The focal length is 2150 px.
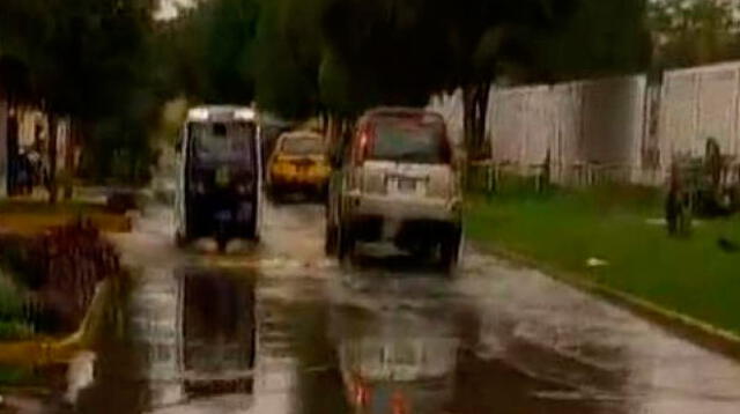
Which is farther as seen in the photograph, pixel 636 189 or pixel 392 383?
pixel 636 189

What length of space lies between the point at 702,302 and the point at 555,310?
65.8 inches

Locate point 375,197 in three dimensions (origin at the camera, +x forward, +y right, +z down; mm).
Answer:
(30891, 75, -141)

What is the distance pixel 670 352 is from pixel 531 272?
1016 cm

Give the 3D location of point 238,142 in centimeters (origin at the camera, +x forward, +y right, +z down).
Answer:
(3491, -213, -104)

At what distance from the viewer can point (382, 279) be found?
28.1 metres

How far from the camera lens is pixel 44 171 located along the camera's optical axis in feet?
171

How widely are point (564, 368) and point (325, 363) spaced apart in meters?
2.04

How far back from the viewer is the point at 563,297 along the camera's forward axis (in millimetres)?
25859

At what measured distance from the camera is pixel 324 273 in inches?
1139

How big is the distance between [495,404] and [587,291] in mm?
10698

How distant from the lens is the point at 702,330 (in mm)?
21000

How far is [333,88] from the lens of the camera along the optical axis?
65812mm

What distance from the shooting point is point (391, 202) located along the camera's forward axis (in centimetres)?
3075

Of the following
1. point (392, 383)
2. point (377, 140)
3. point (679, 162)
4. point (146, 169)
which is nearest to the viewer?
point (392, 383)

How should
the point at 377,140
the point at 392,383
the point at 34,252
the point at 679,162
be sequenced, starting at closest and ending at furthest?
the point at 392,383
the point at 34,252
the point at 377,140
the point at 679,162

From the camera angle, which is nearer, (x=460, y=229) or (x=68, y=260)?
(x=68, y=260)

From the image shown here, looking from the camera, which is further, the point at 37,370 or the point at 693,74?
the point at 693,74

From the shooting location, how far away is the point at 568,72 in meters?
56.8

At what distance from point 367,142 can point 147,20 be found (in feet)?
38.5

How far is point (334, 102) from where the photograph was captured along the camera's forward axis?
68750 mm

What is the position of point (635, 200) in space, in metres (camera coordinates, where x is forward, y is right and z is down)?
(45.16, 5.57, -0.13)

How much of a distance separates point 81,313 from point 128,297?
4516mm
